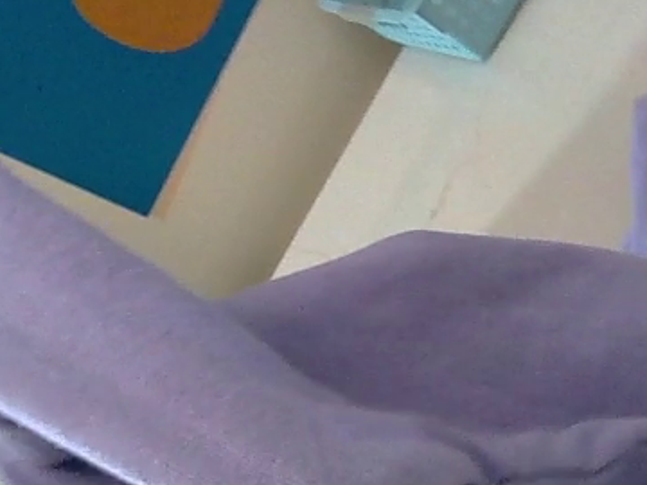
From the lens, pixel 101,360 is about 10 cm away.
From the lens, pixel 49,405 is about 10 cm away.
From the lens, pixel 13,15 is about 66 cm away.
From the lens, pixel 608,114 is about 45 cm away.
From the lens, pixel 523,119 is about 52 cm away.
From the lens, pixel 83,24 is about 68 cm away.
